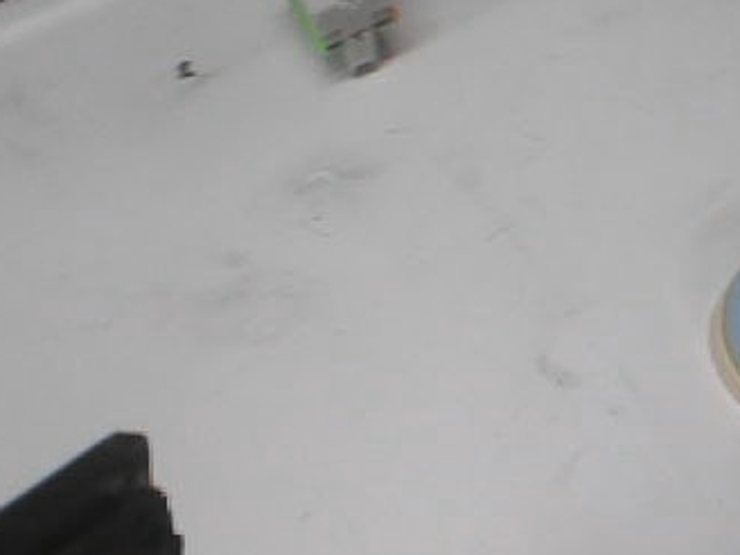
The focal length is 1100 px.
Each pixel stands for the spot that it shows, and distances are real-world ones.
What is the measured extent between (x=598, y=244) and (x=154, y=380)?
15.3cm

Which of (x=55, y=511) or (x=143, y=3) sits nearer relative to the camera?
(x=55, y=511)

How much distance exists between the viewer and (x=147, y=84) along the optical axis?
41.2 cm

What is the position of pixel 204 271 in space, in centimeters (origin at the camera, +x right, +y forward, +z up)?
(-5.5, 38.2, 0.2)

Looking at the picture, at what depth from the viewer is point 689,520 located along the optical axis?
1.092ft

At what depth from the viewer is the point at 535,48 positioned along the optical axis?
40.4cm

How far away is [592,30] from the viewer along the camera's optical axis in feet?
1.328

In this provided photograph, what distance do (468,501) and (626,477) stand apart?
0.050 meters

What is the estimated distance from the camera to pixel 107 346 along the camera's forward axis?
14.75 inches

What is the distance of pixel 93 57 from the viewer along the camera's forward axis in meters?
0.418

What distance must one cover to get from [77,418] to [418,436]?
0.353 feet

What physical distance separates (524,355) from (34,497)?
0.899 feet

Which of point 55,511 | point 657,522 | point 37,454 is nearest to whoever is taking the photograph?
point 55,511

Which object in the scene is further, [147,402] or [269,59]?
[269,59]

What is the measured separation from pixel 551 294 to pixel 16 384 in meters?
0.174

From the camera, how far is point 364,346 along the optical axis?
366 mm

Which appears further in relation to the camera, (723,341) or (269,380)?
(269,380)

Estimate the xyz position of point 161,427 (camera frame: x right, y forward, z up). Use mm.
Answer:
(-65, 362, -47)

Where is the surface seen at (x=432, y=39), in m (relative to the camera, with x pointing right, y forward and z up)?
(0.023, 0.410, 0.088)

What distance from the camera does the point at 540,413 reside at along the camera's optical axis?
0.351 meters

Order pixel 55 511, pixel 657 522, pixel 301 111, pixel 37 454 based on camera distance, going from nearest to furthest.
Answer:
pixel 55 511 < pixel 657 522 < pixel 37 454 < pixel 301 111

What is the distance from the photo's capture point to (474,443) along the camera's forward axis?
35.0 centimetres

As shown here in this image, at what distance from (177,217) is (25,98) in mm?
74
